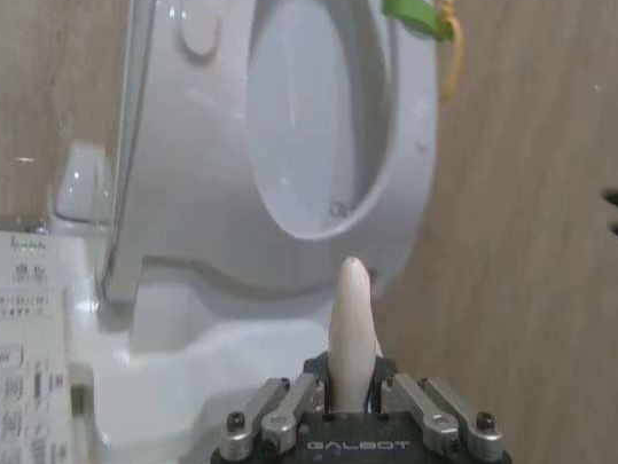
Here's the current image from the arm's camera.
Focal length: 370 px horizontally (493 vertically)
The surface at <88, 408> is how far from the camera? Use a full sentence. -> The range from the camera to the surface at <88, 408> is 35.4cm.
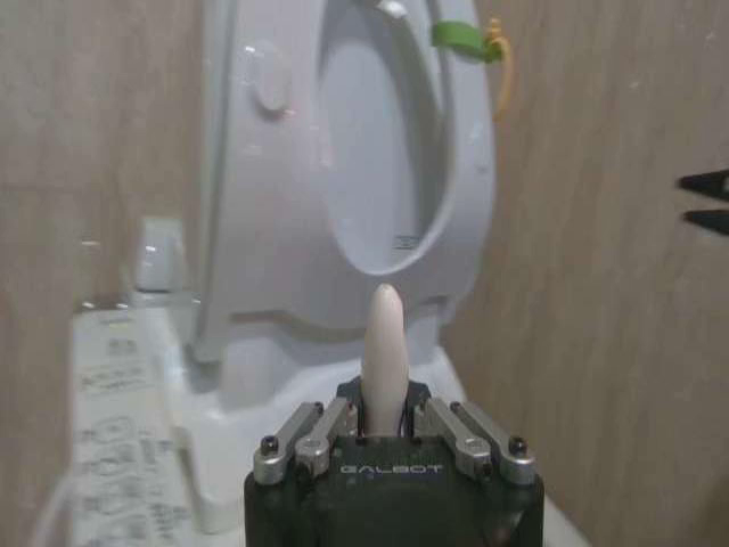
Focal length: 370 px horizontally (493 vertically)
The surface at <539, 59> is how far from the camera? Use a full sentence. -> The range from the camera to the surface at <539, 59> is 72.4cm.
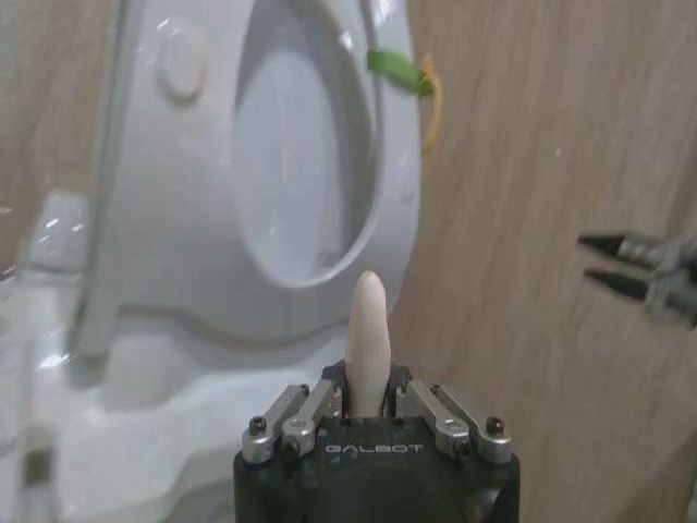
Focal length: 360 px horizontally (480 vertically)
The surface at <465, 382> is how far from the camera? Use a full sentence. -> The range from the camera to the surface at <465, 382> is 74.2cm.
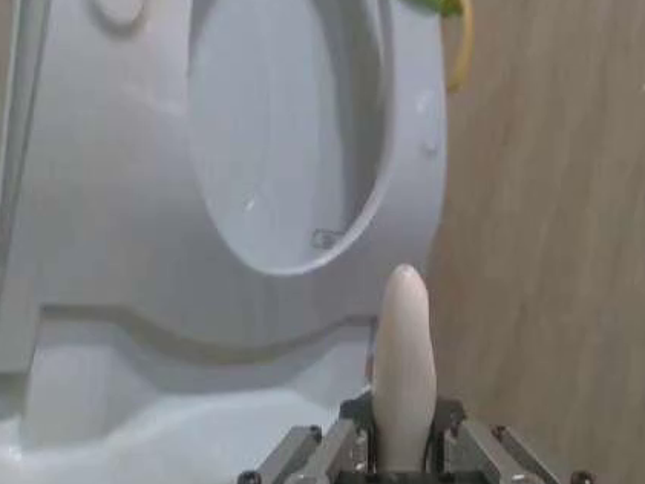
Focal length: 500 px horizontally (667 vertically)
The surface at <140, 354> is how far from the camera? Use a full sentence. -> The range from the camera to the surface at <140, 354> is 40.6cm.
